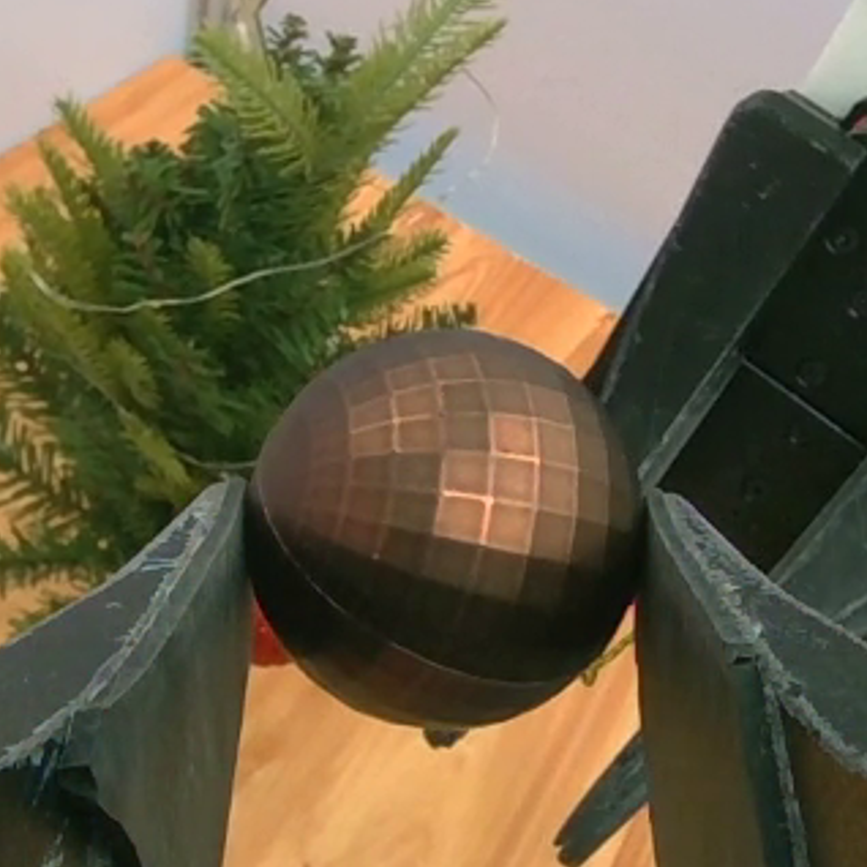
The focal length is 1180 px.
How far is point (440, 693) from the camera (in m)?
0.13
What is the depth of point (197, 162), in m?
0.38
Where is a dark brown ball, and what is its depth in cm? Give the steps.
Pixel: (448, 503)
Edges: (325, 371), (561, 685)
Apparent size = √((561 − 325)² + (685 − 371)²) = 393 px
Physical size ≈ 4.4 cm
Depth = focal length × physical size ÷ apparent size = 1180 × 4.4 ÷ 393 = 13.2 cm
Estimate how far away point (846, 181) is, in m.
0.19
